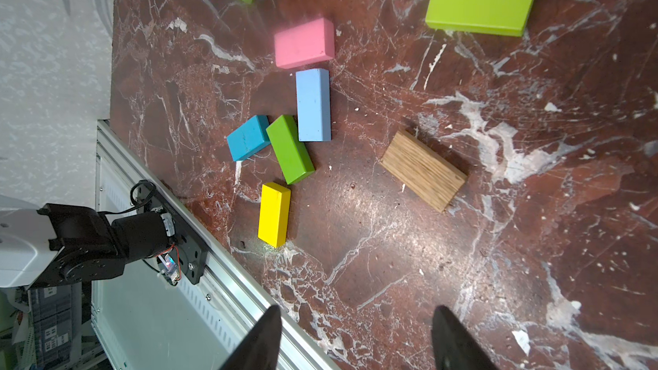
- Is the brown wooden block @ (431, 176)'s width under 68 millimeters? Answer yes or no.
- yes
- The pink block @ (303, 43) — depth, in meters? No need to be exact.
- The camera is separated from the pink block @ (303, 43) by 0.24 meters.
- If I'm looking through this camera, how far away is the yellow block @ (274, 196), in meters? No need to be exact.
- In this image, the depth of the yellow block @ (274, 196) is roughly 0.28 meters.
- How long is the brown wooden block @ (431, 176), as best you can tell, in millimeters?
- In real life, the brown wooden block @ (431, 176) is about 58 millimeters long.
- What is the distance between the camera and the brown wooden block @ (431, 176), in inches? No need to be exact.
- Measured from the camera, the brown wooden block @ (431, 176) is 8 inches away.
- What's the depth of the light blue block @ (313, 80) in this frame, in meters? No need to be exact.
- The camera sees the light blue block @ (313, 80) at a depth of 0.24 meters.
